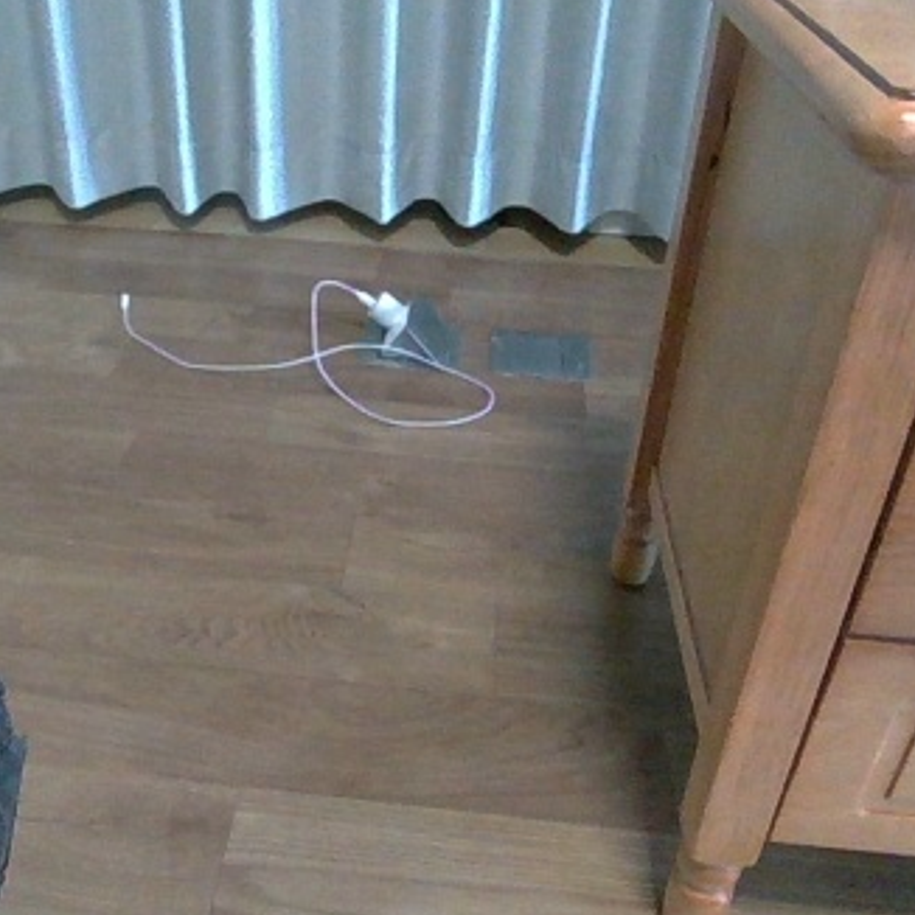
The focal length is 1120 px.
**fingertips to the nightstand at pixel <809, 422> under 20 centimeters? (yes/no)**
No

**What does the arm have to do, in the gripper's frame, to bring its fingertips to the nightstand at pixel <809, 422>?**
18.6 centimeters to the right; 14.6 centimeters down; 35.3 centimeters forward

